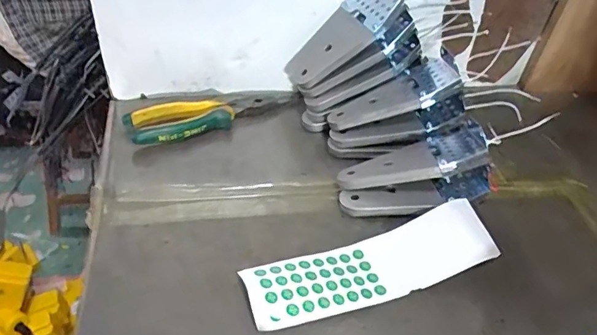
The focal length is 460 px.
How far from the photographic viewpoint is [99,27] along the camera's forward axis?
1.574 ft

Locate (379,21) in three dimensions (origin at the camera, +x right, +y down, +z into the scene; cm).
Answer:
(8.2, -14.8, 46.7)

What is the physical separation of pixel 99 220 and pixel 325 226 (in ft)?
0.66

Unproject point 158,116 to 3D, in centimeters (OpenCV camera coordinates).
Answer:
(-15.0, -5.4, 49.6)

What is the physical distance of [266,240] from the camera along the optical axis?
405mm

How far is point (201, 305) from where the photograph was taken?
35.5 centimetres

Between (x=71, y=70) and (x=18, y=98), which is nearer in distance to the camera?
(x=71, y=70)

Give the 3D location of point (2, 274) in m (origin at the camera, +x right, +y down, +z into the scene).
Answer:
(-0.413, 0.149, 0.646)

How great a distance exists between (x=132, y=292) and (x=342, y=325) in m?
0.17

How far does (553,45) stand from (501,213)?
27.0 cm

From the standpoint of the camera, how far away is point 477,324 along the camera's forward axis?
14.39 inches

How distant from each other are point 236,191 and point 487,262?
0.23 m

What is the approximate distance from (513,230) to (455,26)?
258 mm

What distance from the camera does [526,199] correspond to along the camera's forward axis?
0.48 metres

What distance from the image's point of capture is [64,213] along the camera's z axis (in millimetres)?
1378

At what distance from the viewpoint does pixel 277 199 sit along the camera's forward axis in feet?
1.45

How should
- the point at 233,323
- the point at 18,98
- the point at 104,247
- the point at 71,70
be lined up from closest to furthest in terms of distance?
the point at 233,323 → the point at 104,247 → the point at 71,70 → the point at 18,98

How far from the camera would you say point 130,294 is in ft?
1.20

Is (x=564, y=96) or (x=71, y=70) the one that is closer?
(x=71, y=70)

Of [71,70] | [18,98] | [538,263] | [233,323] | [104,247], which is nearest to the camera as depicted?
[233,323]

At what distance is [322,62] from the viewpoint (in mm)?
499

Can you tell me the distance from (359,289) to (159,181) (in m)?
0.21

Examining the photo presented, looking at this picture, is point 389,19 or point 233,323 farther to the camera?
point 389,19
